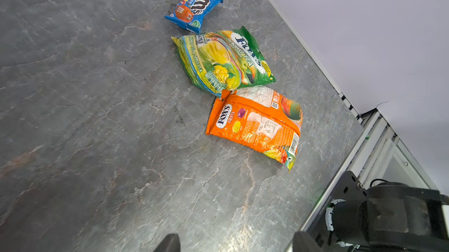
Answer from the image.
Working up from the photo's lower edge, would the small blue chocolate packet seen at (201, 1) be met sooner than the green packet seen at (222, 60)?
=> no
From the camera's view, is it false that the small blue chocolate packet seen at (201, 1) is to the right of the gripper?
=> yes
